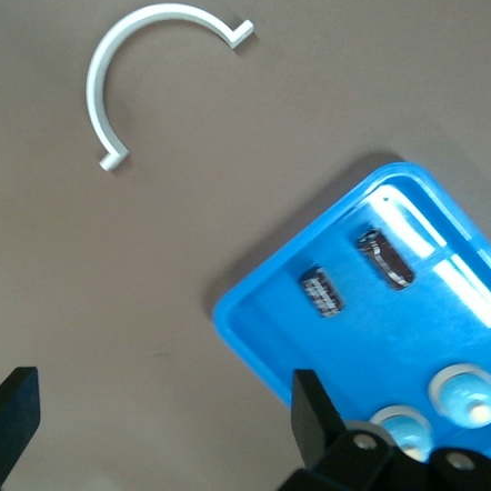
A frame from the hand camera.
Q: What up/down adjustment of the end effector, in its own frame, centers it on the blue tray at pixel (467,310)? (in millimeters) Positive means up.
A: -50
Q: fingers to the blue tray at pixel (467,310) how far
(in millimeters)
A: 420
